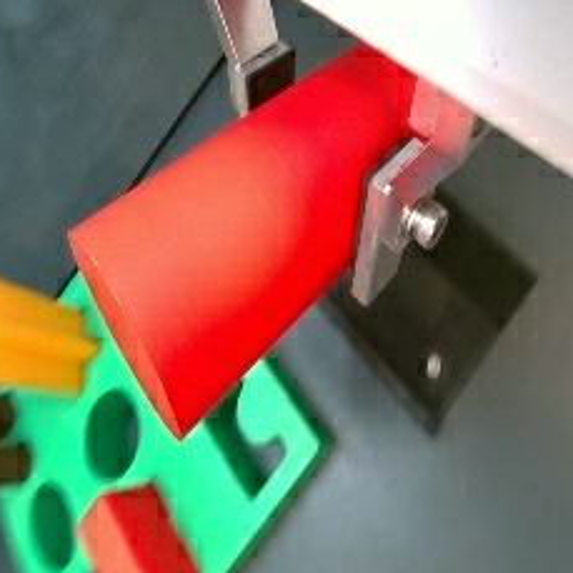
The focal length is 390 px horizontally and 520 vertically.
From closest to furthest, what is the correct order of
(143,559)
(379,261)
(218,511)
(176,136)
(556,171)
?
(379,261) → (143,559) → (218,511) → (556,171) → (176,136)

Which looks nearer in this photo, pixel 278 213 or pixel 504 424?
pixel 278 213

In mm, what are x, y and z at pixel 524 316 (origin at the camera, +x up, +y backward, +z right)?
(-16, -282, 173)

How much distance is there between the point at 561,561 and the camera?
24.6cm

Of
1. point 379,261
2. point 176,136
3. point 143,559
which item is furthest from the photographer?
point 176,136

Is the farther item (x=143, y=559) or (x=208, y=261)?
(x=143, y=559)

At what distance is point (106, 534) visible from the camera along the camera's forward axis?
235 millimetres

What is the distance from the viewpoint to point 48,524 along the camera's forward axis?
1.066ft

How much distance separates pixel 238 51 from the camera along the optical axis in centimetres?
14.0

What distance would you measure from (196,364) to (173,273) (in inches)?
0.71

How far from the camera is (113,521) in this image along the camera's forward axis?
0.771 feet

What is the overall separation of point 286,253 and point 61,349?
25.5 centimetres

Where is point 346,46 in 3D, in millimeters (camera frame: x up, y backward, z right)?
(169, -369, 56)

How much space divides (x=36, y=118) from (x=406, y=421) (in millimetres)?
384

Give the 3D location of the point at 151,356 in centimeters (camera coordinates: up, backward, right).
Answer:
(-1.2, -9.2, -3.2)

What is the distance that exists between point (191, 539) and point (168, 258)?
8.87 inches

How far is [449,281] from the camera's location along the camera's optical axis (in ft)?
0.967

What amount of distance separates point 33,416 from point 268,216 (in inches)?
12.69

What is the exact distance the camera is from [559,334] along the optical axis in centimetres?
27.3

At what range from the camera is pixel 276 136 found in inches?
4.74

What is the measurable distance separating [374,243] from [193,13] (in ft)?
1.135

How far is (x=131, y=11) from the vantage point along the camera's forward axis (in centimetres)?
36.9
